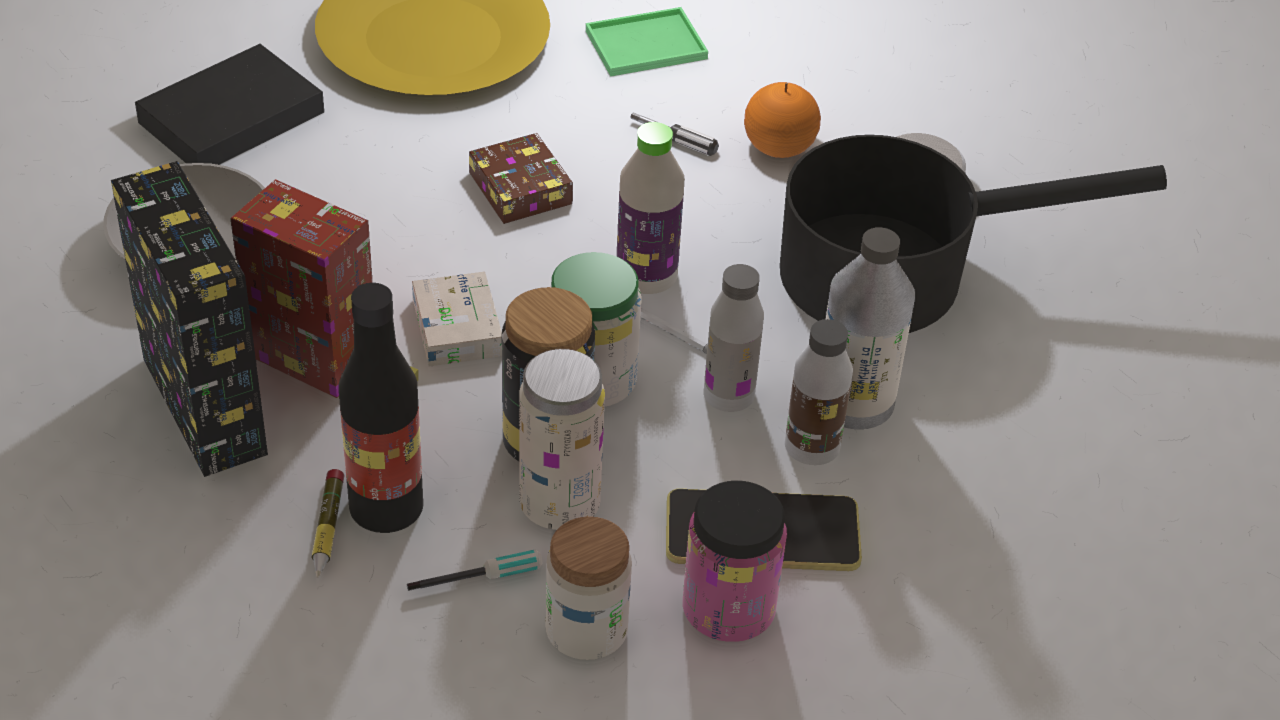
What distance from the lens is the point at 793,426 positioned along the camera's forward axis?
1.69 meters

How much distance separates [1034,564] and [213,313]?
0.68 metres

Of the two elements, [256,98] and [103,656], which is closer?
[103,656]

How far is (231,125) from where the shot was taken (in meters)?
1.94

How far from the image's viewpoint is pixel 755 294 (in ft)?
5.46

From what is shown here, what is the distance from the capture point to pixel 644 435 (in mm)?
1718

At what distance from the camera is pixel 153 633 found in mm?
1551

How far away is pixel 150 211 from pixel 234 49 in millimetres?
527

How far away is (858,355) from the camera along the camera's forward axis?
65.85 inches

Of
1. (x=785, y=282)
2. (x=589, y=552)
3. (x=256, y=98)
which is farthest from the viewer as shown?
(x=256, y=98)

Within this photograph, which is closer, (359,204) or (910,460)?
(910,460)

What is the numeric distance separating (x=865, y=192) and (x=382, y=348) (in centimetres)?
58.6

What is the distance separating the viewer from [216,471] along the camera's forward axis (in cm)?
166.6

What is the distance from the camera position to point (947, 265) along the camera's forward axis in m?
1.78

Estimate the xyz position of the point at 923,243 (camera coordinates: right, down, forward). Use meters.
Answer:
(0.264, -0.109, 1.901)

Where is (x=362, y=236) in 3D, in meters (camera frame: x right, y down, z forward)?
(-0.226, -0.101, 1.661)

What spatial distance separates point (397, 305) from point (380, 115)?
273 mm
